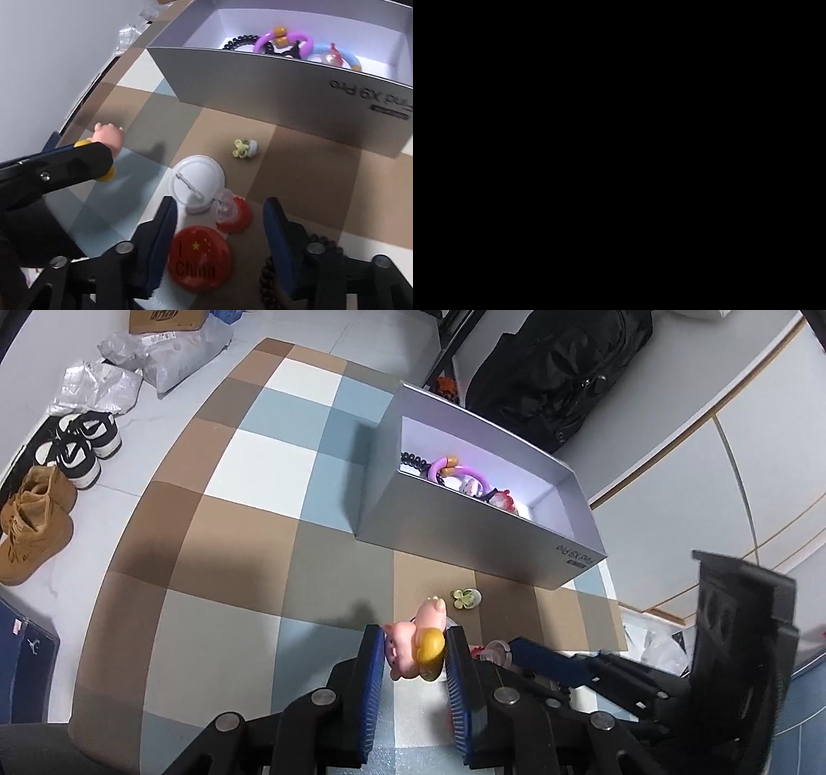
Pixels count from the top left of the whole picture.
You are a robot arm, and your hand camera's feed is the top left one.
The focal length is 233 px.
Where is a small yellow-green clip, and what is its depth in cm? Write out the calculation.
Pixel: (244, 147)
Edges: (234, 148), (258, 148)
Apparent size = 258 - 234 = 24 px
Actual size: about 1.6 cm
Distance = focal length * actual size / apparent size = 233 * 1.6 / 24 = 15.5 cm
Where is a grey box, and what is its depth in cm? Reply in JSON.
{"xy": [309, 103], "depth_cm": 12.5}
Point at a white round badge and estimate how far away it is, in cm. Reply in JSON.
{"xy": [196, 178], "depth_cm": 15.7}
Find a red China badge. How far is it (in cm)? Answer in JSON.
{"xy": [199, 257], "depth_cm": 12.3}
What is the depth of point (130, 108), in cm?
21.7
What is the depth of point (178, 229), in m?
0.14
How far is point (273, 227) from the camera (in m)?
0.09
